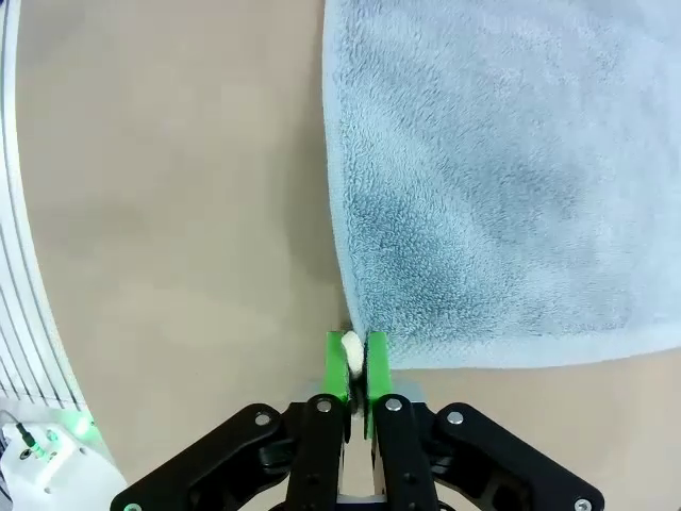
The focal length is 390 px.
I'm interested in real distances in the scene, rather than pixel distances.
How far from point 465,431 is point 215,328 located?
0.118 meters

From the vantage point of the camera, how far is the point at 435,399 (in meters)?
0.180

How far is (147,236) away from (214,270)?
0.034 meters

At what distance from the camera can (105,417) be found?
18.6 cm

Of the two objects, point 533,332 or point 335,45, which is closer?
point 335,45

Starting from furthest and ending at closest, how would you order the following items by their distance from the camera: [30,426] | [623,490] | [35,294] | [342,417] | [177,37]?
1. [30,426]
2. [35,294]
3. [623,490]
4. [177,37]
5. [342,417]

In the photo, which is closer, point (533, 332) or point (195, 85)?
point (195, 85)

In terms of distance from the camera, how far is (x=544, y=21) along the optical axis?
4.76 inches

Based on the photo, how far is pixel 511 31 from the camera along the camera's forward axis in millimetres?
123

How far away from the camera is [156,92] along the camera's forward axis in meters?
0.131

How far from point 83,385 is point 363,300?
6.59 inches

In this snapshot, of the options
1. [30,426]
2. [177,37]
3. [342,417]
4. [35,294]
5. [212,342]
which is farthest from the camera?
[30,426]

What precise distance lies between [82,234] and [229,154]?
8.2 cm

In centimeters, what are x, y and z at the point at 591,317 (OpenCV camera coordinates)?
(12.7, 2.7, 16.7)

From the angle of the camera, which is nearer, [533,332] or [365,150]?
[365,150]

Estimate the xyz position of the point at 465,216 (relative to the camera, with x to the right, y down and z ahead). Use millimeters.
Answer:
(50, -20, 150)

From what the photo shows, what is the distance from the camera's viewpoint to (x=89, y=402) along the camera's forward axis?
183 mm

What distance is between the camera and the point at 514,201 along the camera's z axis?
0.484 ft

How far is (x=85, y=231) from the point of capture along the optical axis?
0.149m

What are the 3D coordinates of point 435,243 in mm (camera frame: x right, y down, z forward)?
(38, -9, 153)

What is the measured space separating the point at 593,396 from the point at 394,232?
0.162 meters

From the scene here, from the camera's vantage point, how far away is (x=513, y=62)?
5.04 inches

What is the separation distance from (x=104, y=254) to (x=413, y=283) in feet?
0.456
